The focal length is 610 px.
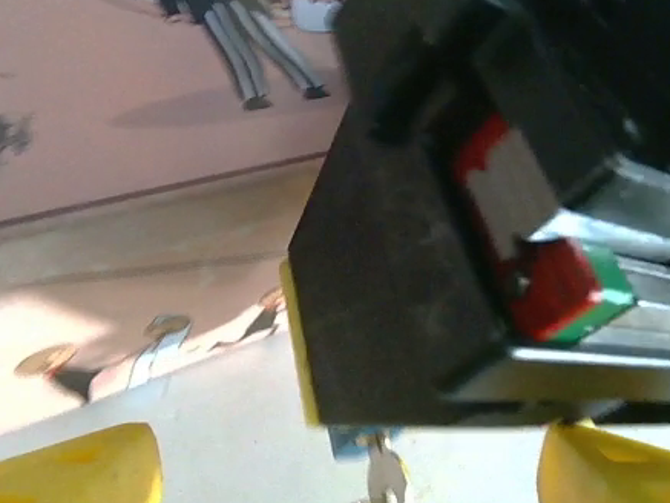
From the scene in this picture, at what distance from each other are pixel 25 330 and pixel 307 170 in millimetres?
69

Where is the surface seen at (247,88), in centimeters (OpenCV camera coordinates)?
(-2.0, -3.7, 13.5)

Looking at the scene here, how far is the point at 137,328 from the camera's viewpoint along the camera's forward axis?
150 millimetres

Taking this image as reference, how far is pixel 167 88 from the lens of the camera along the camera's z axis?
12.8 cm

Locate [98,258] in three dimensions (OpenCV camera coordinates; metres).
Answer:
(-0.048, 0.001, 0.122)

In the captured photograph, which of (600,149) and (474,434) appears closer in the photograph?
(600,149)

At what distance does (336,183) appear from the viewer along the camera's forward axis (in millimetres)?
97

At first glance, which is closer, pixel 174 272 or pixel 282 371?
pixel 174 272

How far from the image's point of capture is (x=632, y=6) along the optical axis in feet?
0.205

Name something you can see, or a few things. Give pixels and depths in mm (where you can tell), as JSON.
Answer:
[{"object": "small silver key", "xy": [387, 479]}, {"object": "padlock", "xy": [361, 443]}, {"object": "pink tin", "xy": [31, 111], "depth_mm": 116}]

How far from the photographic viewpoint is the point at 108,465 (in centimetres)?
7.8

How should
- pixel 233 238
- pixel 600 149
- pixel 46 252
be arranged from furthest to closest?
1. pixel 233 238
2. pixel 46 252
3. pixel 600 149

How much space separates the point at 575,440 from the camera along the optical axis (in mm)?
83

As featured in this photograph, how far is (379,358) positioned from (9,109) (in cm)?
8.6

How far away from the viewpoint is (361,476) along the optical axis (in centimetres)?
17.6

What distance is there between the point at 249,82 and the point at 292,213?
0.103ft

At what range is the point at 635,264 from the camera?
53 mm

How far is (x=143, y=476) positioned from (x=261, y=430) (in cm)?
9.0
